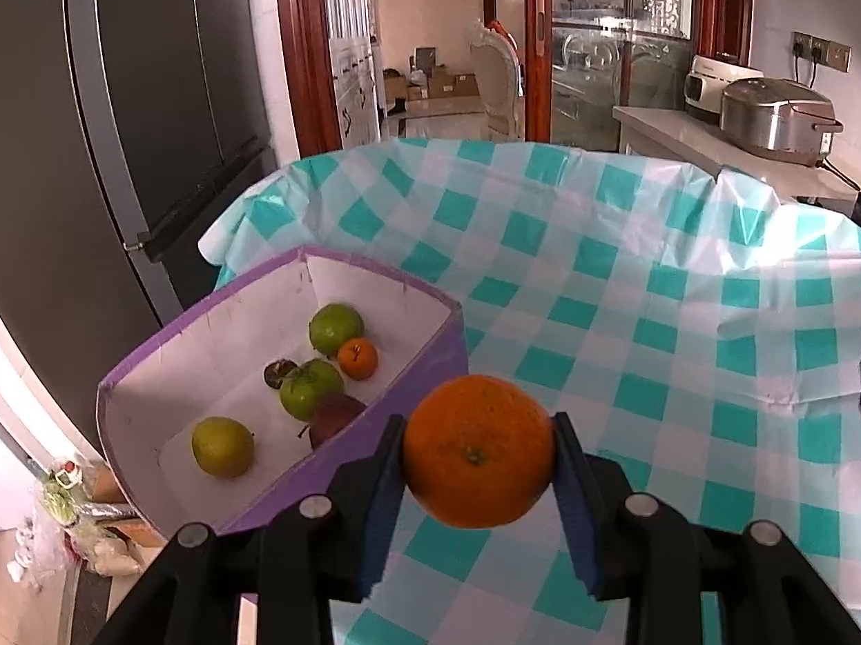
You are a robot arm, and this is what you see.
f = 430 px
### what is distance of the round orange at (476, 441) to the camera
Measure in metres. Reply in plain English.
Estimated at 0.098m.

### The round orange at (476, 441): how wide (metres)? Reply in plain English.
Close to 0.038m.

